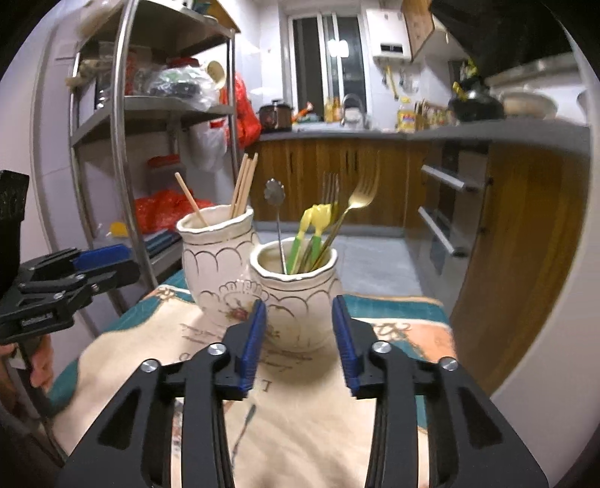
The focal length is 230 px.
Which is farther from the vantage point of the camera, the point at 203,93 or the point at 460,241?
the point at 460,241

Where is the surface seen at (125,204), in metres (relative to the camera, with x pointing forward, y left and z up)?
(0.413, 0.403, 0.101)

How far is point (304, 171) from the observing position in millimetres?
1597

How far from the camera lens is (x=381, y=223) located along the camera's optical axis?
162.6 centimetres

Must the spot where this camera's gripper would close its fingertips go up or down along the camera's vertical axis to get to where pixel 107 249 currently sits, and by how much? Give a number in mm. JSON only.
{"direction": "up", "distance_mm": 35}

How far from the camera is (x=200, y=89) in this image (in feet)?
1.748

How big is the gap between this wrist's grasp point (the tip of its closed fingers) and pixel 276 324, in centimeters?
7.9

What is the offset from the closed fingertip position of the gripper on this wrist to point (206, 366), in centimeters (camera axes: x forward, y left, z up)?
(-6.4, 3.2, -0.3)

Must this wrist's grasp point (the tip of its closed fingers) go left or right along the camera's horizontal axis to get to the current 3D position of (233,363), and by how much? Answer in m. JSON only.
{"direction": "left", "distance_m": 0.025}

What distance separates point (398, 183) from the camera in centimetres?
146.8

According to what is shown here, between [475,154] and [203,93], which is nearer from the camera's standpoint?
[475,154]

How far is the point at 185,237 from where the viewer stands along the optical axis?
19.8cm

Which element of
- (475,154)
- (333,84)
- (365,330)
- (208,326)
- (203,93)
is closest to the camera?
(365,330)

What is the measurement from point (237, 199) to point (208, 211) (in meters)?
0.038

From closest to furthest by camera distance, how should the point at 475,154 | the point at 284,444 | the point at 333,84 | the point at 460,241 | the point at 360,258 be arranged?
1. the point at 284,444
2. the point at 475,154
3. the point at 460,241
4. the point at 360,258
5. the point at 333,84

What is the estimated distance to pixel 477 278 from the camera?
49.0cm

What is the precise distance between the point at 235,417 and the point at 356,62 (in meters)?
2.512

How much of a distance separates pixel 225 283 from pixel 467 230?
0.689m

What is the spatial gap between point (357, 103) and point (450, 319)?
1908mm

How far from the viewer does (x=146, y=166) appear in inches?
30.61

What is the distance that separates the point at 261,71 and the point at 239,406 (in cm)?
233.3

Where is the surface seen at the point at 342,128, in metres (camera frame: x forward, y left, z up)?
(1.744, -0.349, 1.011)

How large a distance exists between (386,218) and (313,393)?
1.591 meters

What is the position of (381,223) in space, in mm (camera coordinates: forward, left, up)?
(1628, -593, 184)

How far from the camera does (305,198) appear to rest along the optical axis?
1.686 metres

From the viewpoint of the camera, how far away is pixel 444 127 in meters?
0.624

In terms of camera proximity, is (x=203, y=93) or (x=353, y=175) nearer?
(x=203, y=93)
